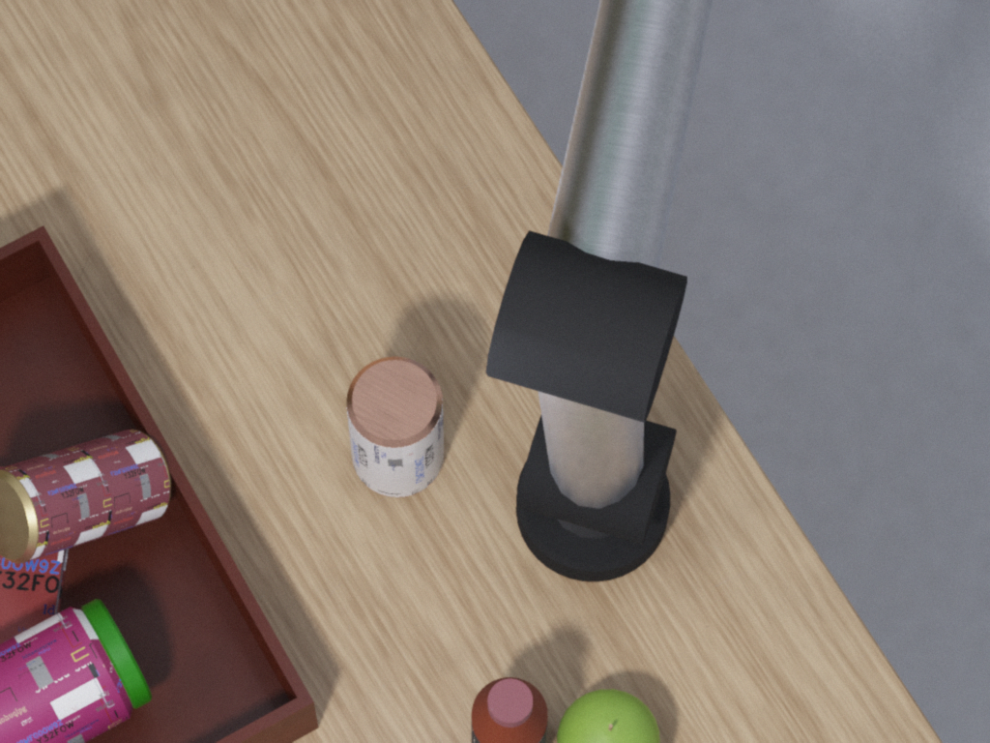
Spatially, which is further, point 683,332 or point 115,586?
point 683,332

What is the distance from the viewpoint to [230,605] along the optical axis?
7.834 ft

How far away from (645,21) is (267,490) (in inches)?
24.96

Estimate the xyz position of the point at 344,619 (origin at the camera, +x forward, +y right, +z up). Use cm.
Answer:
(238.8, -10.6, -17.5)

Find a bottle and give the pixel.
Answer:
[509, 713]

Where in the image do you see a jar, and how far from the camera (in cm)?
(68, 679), 226.2 cm

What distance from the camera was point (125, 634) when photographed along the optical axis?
2380mm

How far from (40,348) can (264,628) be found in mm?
295

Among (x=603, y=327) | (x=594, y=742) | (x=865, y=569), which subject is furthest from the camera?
(x=865, y=569)

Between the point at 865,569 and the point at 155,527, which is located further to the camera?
the point at 865,569

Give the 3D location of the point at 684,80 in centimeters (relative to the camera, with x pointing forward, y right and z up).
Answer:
(190.6, 10.7, 16.4)

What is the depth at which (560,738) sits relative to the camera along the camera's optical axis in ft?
7.597

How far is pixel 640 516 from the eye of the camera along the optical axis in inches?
90.04

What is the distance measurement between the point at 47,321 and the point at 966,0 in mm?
1208

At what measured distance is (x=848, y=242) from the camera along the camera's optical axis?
10.590 feet

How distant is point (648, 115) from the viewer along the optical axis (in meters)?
1.879

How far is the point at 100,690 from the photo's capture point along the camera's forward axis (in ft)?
7.439

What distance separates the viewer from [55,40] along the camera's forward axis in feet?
8.321

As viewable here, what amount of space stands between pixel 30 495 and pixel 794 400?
1084 millimetres
